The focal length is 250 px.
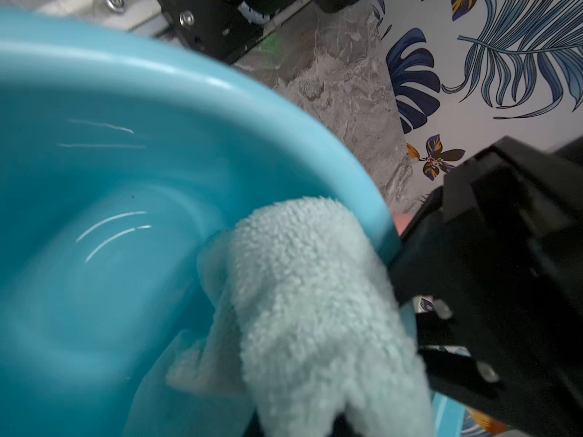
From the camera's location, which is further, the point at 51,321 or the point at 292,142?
the point at 51,321

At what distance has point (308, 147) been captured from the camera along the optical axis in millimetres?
73

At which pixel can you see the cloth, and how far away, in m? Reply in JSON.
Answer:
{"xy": [319, 303], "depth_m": 0.060}

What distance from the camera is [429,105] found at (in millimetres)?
557

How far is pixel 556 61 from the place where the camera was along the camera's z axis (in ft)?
1.279

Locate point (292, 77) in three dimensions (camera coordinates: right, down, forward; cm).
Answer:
(0.1, -17.9, 32.7)

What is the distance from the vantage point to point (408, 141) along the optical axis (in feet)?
2.136

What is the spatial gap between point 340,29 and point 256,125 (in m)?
0.426

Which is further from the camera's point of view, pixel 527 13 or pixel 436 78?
pixel 436 78

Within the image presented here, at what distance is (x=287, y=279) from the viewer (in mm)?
63

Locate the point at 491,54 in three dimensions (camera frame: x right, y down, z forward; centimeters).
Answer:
(37.0, -28.3, 43.4)

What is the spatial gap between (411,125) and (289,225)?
0.664 metres

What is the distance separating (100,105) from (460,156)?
2.349 ft

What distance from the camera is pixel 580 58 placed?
37.3cm

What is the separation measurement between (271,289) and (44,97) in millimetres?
66

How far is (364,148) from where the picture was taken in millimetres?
469

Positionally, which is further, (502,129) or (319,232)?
(502,129)

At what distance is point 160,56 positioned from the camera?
0.054 m
